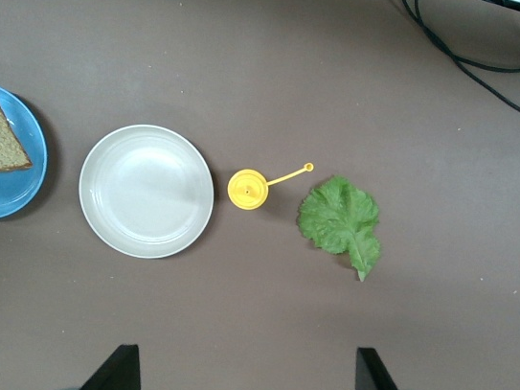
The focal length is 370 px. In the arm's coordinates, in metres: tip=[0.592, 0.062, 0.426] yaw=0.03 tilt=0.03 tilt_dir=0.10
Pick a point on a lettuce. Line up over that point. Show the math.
Lettuce: at (342, 220)
Spot straight below the gripper: (256, 228)
Gap right in the picture ~ 0.133 m
Gap up in the picture ~ 0.011 m
Picture right, in the arm's axes = (cos(yaw), sin(yaw)) = (cos(0.03), sin(0.03)) = (1.000, 0.030)
Picture up, in the arm's axes = (-sin(yaw), cos(yaw)) = (-0.030, 1.000)
Move = gap right * picture right + gap up * picture up = 0.133 * (1.000, 0.030) + 0.011 * (-0.030, 1.000) = (0.133, 0.015) m
Target = tip + move = (0.592, 0.062) + (0.133, 0.015) = (0.725, 0.077) m
Length of the move = sqrt(0.133**2 + 0.015**2) = 0.134 m
Lined up to begin with (within 0.02 m)? 0.134 >= 0.02, so no
